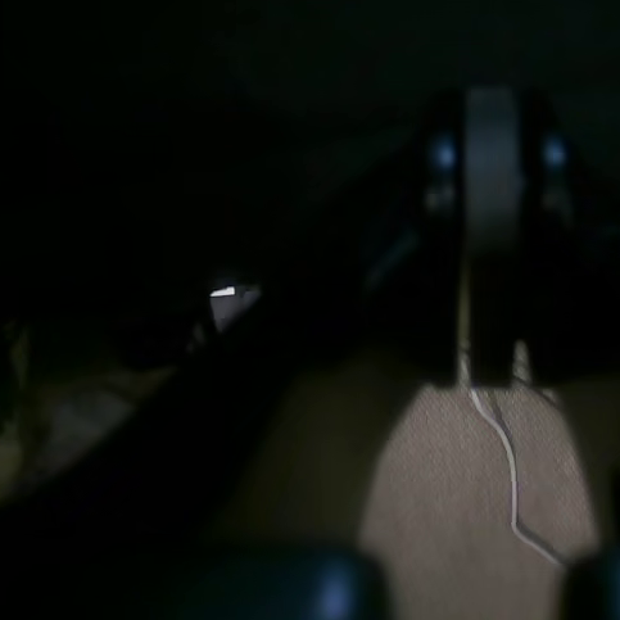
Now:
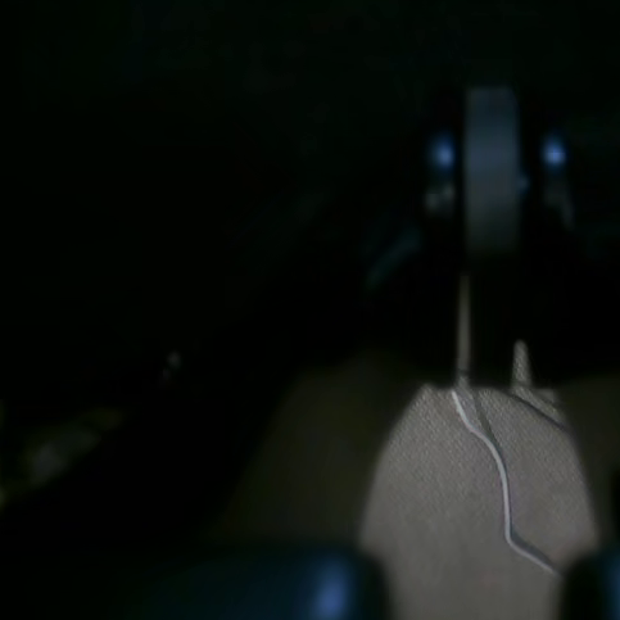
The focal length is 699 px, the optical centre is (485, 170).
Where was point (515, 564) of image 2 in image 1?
[519, 550]
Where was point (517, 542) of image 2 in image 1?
[523, 530]
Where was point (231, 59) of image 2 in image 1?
out of view
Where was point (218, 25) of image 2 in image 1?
out of view
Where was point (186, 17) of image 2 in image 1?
out of view
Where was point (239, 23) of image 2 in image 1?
out of view
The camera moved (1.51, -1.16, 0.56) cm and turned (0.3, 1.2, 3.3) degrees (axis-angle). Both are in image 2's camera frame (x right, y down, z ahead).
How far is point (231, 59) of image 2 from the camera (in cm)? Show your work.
In image 1: out of view, so can't triangulate
Depth ~ 14.1 cm
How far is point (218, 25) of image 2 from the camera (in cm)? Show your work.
In image 1: out of view, so can't triangulate
Depth ~ 14.0 cm
